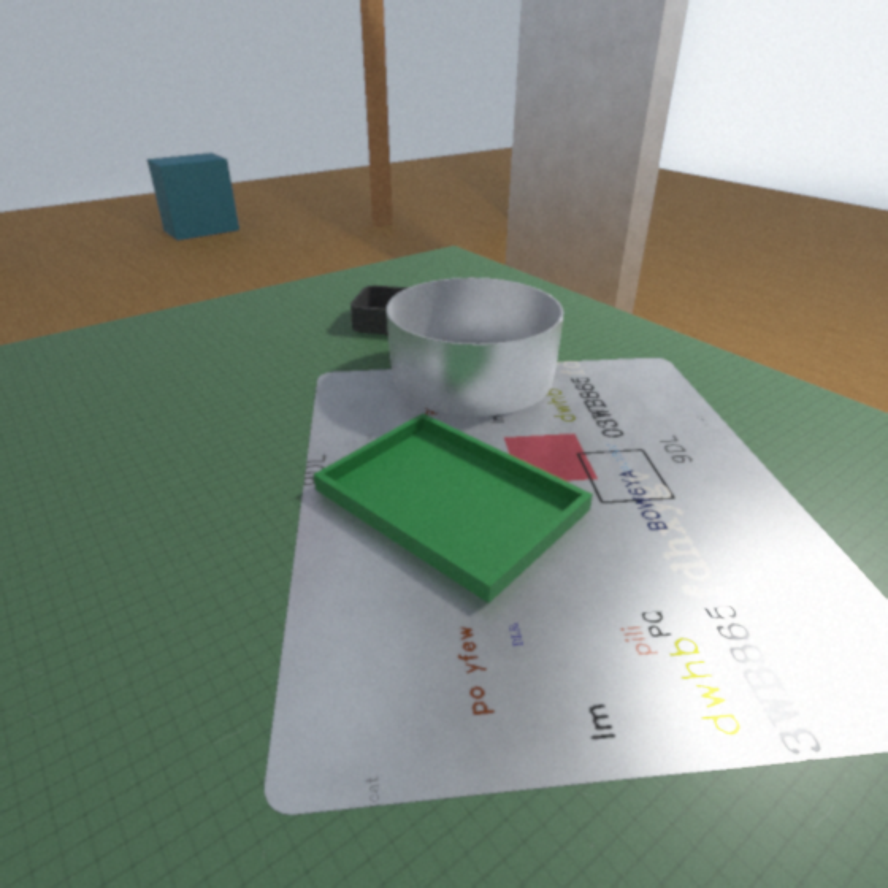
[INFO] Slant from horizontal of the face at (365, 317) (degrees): 90
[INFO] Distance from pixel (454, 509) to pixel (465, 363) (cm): 16.4
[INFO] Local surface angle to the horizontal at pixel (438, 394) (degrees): 86
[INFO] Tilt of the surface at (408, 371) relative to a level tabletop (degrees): 87
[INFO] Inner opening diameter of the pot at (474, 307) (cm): 18.8
